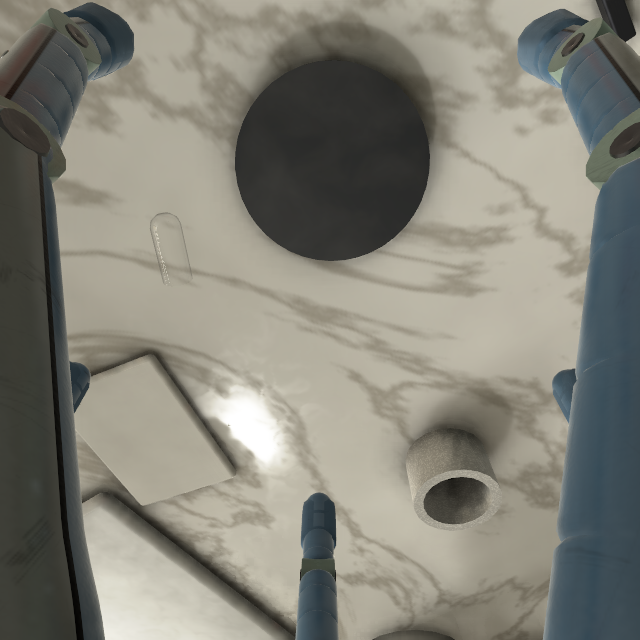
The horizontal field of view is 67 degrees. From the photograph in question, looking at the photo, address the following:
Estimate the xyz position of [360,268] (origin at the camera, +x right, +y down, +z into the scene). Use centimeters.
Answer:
(3.7, -4.7, 44.1)

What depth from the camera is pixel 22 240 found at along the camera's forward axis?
0.06 metres

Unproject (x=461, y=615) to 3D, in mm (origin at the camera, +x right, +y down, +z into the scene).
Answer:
(202, 423, 697)

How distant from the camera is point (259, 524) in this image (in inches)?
23.98

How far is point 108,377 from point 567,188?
458 millimetres

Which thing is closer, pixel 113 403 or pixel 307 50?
pixel 307 50

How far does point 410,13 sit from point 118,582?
709mm

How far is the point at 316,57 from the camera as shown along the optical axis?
1.182ft

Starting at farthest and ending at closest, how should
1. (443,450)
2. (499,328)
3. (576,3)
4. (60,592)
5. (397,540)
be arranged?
(397,540) → (443,450) → (499,328) → (576,3) → (60,592)

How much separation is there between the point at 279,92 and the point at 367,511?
47.5cm

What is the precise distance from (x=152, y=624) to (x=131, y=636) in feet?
0.15

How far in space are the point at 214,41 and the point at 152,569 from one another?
1.968 ft

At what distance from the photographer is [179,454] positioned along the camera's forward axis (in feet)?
1.76

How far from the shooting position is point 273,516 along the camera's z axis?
0.60 m

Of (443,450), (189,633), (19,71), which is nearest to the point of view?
(19,71)

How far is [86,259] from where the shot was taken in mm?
440

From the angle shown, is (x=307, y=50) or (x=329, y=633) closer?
(x=329, y=633)

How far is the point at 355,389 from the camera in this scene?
1.662 feet

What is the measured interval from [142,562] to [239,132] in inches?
21.12

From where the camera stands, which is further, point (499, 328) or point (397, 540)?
point (397, 540)

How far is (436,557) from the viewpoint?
63.5 centimetres

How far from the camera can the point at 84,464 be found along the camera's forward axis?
1.848 ft

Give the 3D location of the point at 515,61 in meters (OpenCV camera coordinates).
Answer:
(0.144, -0.191, 0.360)
